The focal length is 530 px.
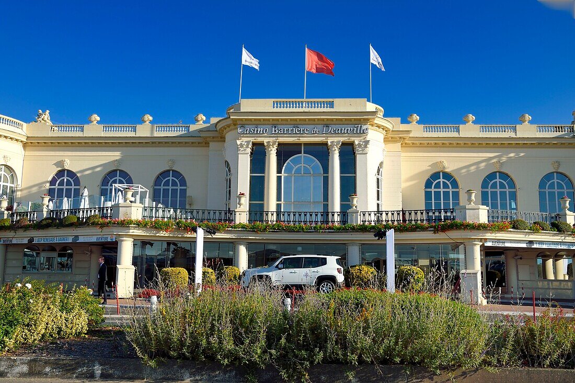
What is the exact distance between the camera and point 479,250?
75.7ft

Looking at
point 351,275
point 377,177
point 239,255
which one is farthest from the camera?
point 377,177

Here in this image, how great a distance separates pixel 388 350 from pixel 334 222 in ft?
56.7

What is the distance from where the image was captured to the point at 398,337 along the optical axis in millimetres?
8578

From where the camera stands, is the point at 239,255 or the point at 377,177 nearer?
the point at 239,255

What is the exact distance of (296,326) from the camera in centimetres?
880

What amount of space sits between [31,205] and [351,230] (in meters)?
17.2

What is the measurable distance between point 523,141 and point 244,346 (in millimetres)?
28459

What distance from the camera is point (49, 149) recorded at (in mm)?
33312

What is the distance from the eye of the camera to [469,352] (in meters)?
8.54

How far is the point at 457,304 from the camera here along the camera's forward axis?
9258 mm

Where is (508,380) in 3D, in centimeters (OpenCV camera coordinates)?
(353, 300, 837)

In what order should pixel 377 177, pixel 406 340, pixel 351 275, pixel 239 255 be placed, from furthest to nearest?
1. pixel 377 177
2. pixel 239 255
3. pixel 351 275
4. pixel 406 340

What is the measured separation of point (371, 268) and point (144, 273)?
34.5 ft

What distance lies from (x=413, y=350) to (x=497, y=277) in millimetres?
21728

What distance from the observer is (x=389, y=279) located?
16.4 metres

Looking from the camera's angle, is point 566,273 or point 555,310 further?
point 566,273

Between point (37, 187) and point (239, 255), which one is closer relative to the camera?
point (239, 255)

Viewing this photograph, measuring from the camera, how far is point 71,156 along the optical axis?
33281 mm

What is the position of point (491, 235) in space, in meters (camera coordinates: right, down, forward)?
(8.96, 1.92, 23.06)

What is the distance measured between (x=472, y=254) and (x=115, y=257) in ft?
58.5

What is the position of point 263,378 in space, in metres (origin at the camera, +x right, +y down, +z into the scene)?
(-0.39, 3.02, 8.52)

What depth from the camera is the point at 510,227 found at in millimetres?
23266
